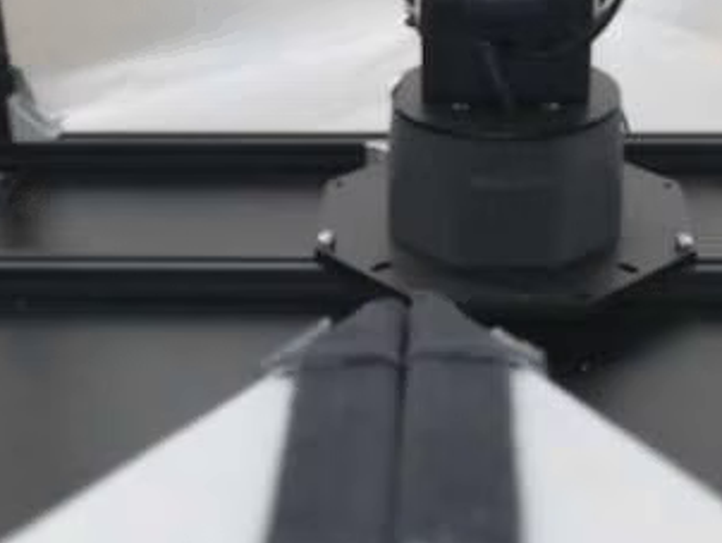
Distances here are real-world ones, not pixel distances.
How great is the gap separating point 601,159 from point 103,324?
273mm

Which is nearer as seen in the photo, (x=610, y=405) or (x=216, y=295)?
(x=610, y=405)

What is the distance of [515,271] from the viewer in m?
0.774

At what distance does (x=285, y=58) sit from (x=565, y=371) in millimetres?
384

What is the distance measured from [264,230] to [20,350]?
0.180 meters

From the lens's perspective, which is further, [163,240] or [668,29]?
[668,29]

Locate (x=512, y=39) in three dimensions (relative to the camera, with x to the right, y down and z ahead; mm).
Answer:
(73, -112, 740)

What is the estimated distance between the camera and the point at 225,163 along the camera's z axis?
986mm

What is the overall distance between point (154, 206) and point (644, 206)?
30.0cm

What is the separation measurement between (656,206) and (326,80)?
0.953 feet

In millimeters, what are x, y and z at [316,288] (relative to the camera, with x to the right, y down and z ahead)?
(-24, 9, 818)

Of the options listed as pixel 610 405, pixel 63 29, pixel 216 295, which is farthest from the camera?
pixel 63 29

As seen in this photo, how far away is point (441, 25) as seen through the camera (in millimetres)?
742

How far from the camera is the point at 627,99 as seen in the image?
3.467 ft

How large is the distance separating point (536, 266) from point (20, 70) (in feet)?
1.348

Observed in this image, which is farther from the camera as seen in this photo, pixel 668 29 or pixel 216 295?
pixel 668 29

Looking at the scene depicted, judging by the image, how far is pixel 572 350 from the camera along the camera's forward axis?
76.3cm

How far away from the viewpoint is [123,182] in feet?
3.203

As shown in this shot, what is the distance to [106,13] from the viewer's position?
1013 millimetres

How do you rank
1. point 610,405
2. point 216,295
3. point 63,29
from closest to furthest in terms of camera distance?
point 610,405 → point 216,295 → point 63,29

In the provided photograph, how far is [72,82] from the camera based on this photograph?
103.0 cm

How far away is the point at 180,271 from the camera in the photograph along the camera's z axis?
82.4cm

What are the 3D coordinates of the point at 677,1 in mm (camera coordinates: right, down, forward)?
(223, -190, 1080)
